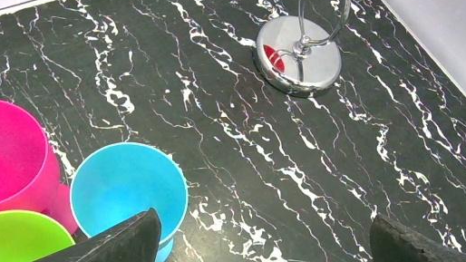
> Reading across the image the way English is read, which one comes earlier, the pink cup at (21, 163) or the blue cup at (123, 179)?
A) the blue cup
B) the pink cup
B
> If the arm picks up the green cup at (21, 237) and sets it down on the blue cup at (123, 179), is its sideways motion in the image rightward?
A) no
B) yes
B
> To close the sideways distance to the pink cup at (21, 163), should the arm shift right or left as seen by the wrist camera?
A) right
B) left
B
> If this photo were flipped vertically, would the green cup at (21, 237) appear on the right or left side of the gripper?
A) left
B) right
A
